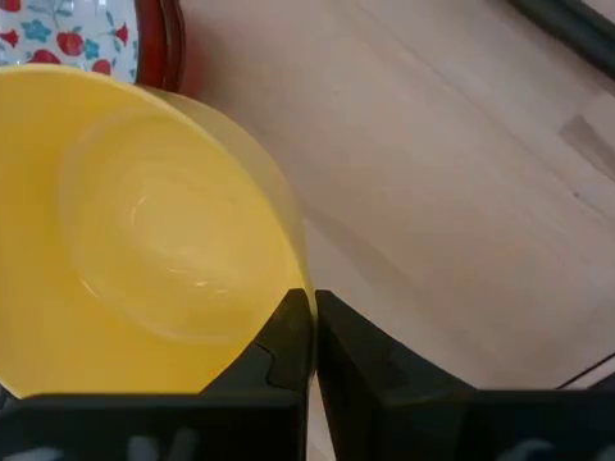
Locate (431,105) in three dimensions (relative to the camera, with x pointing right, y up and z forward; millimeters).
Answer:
(63, 65, 222)

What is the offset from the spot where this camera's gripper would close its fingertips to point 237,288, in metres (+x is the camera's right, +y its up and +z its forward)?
(-0.027, -0.002, 0.042)

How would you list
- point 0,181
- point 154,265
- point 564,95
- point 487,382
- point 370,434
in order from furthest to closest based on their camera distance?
point 487,382 > point 564,95 > point 154,265 > point 0,181 > point 370,434

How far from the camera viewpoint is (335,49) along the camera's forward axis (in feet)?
0.772

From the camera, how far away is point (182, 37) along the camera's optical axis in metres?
0.220

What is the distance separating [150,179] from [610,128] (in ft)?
0.666

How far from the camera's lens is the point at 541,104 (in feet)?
0.681

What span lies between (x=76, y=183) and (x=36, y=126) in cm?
3.0

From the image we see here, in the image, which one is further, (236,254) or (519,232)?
(519,232)

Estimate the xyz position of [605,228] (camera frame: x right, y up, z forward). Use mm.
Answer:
(138, 1, 206)

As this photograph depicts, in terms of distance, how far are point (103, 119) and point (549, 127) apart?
197 millimetres

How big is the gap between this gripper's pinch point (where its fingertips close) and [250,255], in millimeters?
43

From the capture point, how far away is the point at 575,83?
0.666 feet

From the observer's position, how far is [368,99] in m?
0.233

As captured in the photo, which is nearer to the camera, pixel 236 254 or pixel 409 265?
pixel 236 254

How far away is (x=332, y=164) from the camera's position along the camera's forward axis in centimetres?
24.4

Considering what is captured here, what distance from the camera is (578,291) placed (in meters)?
0.213

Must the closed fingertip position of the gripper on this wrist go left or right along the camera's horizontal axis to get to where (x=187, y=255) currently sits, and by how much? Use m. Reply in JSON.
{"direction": "left", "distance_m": 0.046}

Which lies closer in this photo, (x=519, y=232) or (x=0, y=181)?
(x=0, y=181)

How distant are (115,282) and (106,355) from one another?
0.028 m

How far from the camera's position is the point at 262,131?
25.7cm

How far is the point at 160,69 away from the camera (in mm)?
211

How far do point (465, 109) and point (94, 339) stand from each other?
0.659ft

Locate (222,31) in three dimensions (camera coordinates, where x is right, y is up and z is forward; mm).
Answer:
(-54, 125, 258)

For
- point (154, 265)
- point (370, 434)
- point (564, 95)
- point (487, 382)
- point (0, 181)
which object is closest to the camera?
point (370, 434)

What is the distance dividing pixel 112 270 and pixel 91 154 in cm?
4.6

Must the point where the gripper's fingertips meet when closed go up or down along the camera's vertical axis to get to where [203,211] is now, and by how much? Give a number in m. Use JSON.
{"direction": "up", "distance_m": 0.026}
